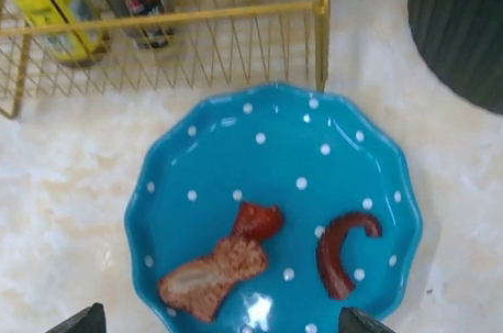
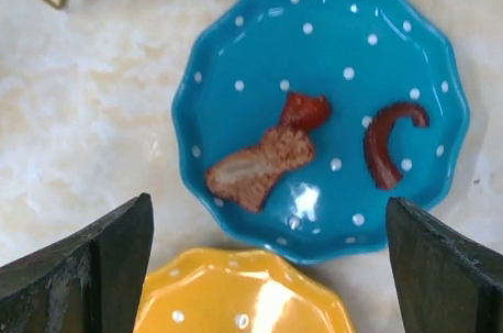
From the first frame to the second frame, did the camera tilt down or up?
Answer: down
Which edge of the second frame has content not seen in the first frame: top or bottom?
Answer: bottom
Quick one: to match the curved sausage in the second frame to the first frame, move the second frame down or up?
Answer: down
